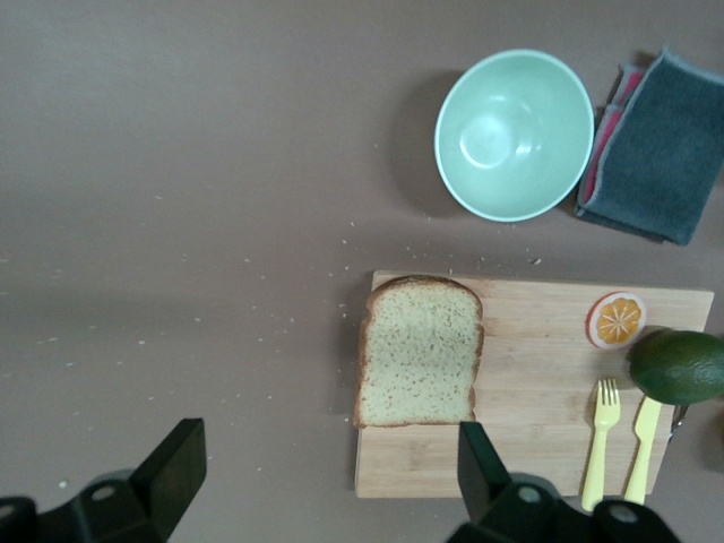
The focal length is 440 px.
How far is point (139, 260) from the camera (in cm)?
37.0
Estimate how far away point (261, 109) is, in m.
0.34
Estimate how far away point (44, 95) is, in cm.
32.9
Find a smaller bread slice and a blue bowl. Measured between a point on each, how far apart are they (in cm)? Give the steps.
Smaller bread slice: at (421, 334), depth ≈ 38.0 cm
Blue bowl: at (514, 130), depth ≈ 35.2 cm
Offset in the image plane ≈ 18.3 cm
Depth offset = 38.0 - 35.2 = 2.8 cm
Distance = √(offset in the image plane² + depth offset²) = √(18.3² + 2.8²) = 18.5 cm
